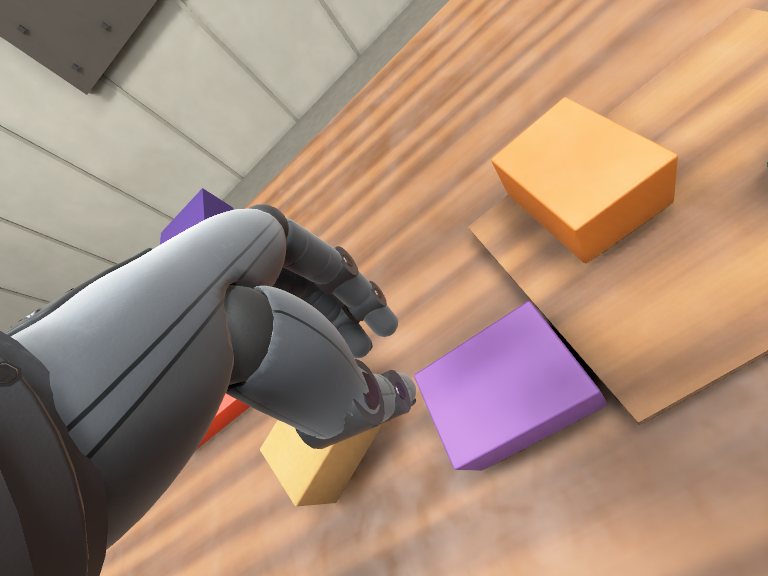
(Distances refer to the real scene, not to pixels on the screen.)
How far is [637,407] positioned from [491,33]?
468mm

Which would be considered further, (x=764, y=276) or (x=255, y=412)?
(x=255, y=412)

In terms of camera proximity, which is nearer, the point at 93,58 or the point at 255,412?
the point at 255,412

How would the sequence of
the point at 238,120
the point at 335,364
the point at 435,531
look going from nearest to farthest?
the point at 335,364
the point at 435,531
the point at 238,120

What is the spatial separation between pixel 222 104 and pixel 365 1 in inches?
44.03

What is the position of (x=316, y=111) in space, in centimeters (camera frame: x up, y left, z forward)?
(122.3, 46.8, 244.7)

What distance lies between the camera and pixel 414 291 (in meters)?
0.360

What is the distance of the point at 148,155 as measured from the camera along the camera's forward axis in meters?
2.372

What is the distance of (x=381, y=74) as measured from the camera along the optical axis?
1.876ft

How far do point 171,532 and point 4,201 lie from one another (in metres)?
2.974

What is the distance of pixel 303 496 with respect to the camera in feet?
0.920

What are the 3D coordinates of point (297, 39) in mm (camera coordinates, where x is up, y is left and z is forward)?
(1563, 544, 2221)

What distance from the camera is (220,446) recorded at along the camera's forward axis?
1.421 feet

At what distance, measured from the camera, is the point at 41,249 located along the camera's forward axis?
254.3 centimetres

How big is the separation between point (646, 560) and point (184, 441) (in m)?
0.256

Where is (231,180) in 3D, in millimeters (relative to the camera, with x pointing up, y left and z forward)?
(818, 1160, 2687)

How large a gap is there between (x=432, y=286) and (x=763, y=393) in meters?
0.232

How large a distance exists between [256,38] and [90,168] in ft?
4.485

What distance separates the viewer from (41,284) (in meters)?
2.720

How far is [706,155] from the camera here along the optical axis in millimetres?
245

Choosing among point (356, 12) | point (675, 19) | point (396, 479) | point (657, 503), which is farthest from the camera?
point (356, 12)

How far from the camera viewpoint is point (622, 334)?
23.1 centimetres

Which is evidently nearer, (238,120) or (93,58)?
(93,58)
